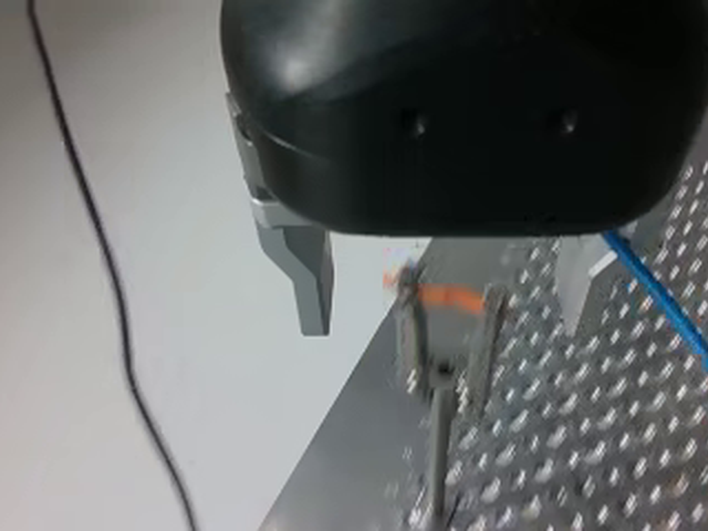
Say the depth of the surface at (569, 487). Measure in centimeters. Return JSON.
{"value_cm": 31.6}
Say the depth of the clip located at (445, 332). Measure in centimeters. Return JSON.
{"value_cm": 38.1}
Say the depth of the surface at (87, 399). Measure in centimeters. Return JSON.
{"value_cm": 38.8}
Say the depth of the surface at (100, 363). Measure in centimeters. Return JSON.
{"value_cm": 40.3}
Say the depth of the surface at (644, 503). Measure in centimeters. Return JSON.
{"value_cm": 30.8}
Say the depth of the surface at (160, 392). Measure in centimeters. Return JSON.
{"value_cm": 38.4}
